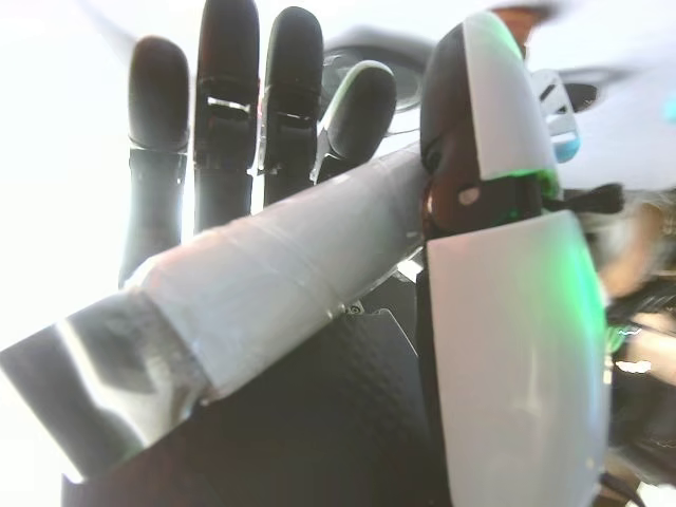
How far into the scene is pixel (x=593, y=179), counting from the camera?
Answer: 54.0cm.
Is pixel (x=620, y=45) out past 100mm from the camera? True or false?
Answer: True.
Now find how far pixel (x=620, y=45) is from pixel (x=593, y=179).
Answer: 37.6cm.
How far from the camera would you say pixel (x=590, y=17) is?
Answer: 20.9cm.
